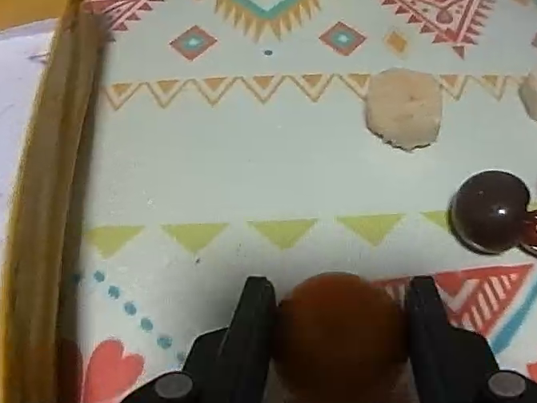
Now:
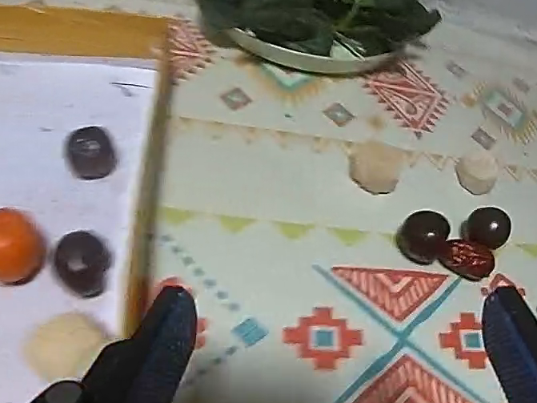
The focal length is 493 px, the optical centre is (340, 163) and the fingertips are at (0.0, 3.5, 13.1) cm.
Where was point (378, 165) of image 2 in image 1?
[408, 105]
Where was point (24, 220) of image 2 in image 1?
out of view
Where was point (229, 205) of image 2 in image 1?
[187, 207]
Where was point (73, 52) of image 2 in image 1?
out of view
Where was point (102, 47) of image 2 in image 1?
[5, 16]
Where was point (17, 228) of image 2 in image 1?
out of view
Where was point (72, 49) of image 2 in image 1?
out of view
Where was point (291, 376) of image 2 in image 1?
out of view
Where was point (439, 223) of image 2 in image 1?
[511, 188]
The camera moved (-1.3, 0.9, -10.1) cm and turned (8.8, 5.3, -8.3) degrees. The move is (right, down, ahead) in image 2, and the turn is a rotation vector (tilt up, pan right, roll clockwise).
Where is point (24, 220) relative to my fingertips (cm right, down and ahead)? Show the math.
Match in image 1: out of view, so can't triangulate
Depth by eye: about 18.6 cm
Right of the camera: about -14.1 cm
Down from the camera: about 2.5 cm
Offset = (right, down, depth) - fingertips = (-14.1, 2.5, 18.6) - (0.0, 3.5, 13.1) = (-14.1, -1.0, 5.5) cm
Between the fingers? no
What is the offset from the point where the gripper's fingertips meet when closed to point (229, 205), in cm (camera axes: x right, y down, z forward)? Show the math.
Match in image 1: (187, 207)
Lens distortion: small
With the camera's turn undone = (187, 207) rotated by (-8.8, -5.3, 8.3) degrees = (120, 260)
Shift in x = 120 - 229 = -109 px
Pixels from centre = 120 - 340 = -220 px
Depth = (focal length * move right - pixels from centre * move ahead) / shift = (493 * (-1.3) - (-220) * (-10.1)) / (-109) = (-640.9 - 2222) / (-109) = -2862.9 / (-109) = 26.3 cm
Right of the camera: about -6.1 cm
Down from the camera: about 2.3 cm
Offset = (right, down, depth) - fingertips = (-6.1, 2.3, 26.3) - (0.0, 3.5, 13.1) = (-6.1, -1.2, 13.2) cm
Between the fingers? no
